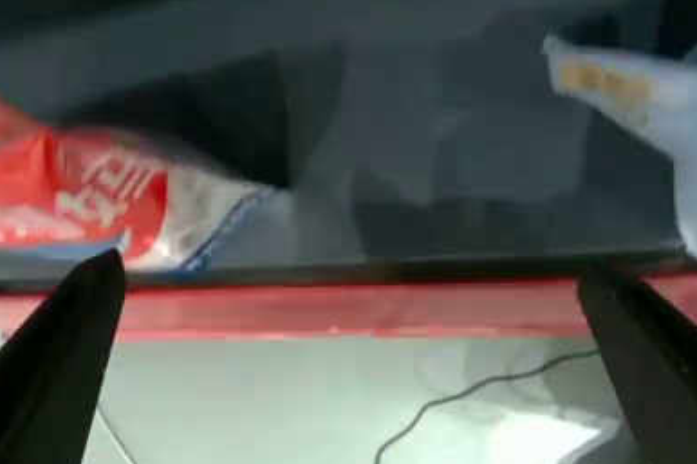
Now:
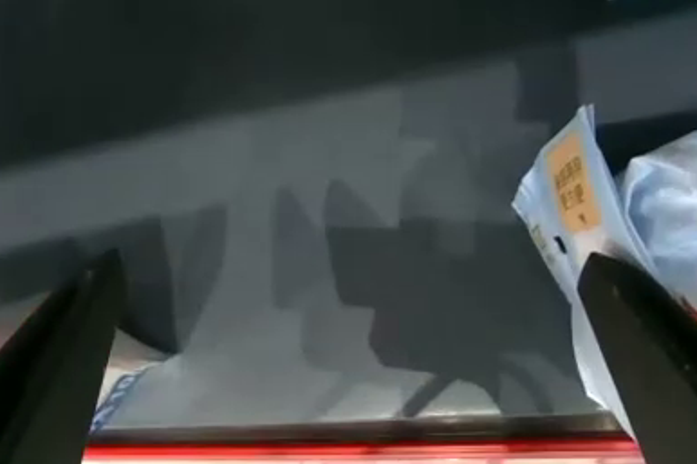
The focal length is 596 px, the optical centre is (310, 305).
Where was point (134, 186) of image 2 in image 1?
[251, 24]
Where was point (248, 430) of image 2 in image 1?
[359, 268]
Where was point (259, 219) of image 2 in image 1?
[383, 54]
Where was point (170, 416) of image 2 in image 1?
[279, 253]
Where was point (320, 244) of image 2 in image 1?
[448, 80]
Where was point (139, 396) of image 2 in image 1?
[249, 232]
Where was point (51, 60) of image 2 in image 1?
out of view
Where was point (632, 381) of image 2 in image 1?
on the gripper
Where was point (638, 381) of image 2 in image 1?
on the gripper
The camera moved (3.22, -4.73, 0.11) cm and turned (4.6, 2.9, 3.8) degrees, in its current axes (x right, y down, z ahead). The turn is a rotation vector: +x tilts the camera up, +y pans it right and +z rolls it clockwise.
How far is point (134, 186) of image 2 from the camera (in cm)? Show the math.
In image 1: (251, 24)
Lens distortion: small
Corrected for the turn = (251, 24) rotated by (-4.6, -2.9, -3.8) degrees = (206, 84)
Disparity in y = 84 - 186 = -102 px
Pixels from centre = 84 - 305 = -221 px
Depth = (focal length × move down - pixels from centre × move ahead) / disparity = (596 × (-4.73) - (-221) × 0.11) / (-102) = (-2819.08 - (-24.31)) / (-102) = -2794.77 / (-102) = 27.4 cm
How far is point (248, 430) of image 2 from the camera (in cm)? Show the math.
In image 1: (359, 268)
Lens distortion: small
Corrected for the turn = (359, 268) rotated by (-4.6, -2.9, -3.8) degrees = (328, 314)
Disparity in y = 314 - 430 = -116 px
Pixels from centre = 314 - 305 = 9 px
Depth = (focal length × move down - pixels from centre × move ahead) / disparity = (596 × (-4.73) - 9 × 0.11) / (-116) = (-2819.08 - 0.99) / (-116) = -2820.07 / (-116) = 24.3 cm
